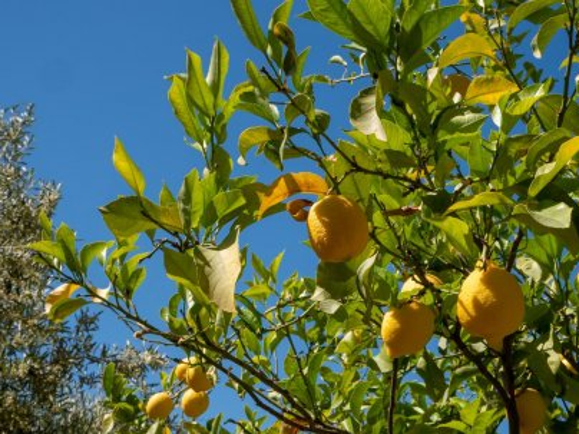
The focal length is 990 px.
Quick one: is the yellow lemon @ 490,304 under 20 cm wide?
[1] Yes
[2] No

1

What is the true 3D distance from the yellow lemon @ 490,304 to the green leaf @ 222,272?
[1] 27.1 cm
[2] 12.5 cm
[3] 58.5 cm

1

Report the depth value at the green leaf @ 222,272.
[1] 60.0 cm
[2] 88.3 cm

2

